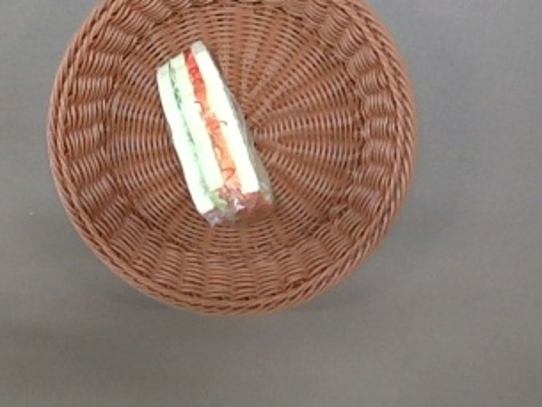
Operator: How much is the width of the sandwich in cm? Format: JSON
Robot: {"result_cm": 5.3}
Operator: Depth reading at the sandwich in cm? Format: JSON
Robot: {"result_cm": 48.7}
